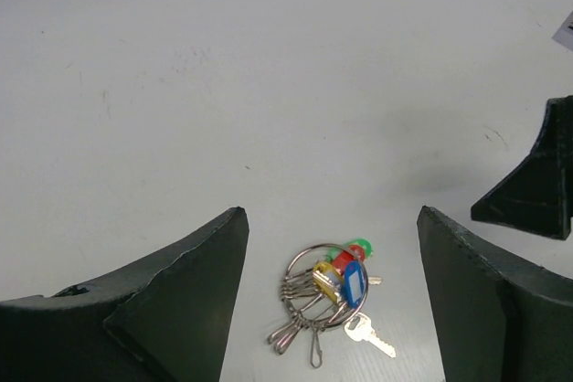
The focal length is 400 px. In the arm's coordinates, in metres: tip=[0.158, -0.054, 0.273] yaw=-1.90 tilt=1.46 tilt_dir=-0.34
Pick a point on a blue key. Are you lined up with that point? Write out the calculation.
Blue key: at (352, 274)
Where the gripper would land if it went straight down: (315, 340)
Error right in the picture ≈ 0.034 m
Error up in the picture ≈ 0.060 m
Picture right, in the arm's axes = (cos(yaw), sin(yaw)) = (cos(-1.90), sin(-1.90)) = (-0.323, -0.946)
Picture up, in the arm's axes = (-sin(yaw), cos(yaw)) = (0.946, -0.323)
Move = error right × picture right + error up × picture up = 0.034 × (-0.323, -0.946) + 0.060 × (0.946, -0.323) = (0.046, -0.052) m
New position = tip + move = (0.158, -0.054) + (0.046, -0.052) = (0.204, -0.106) m
Length of the move = √(0.046² + (-0.052)²) = 0.069 m
Lined up (within 0.02 m)? 0.069 ≥ 0.02, so no
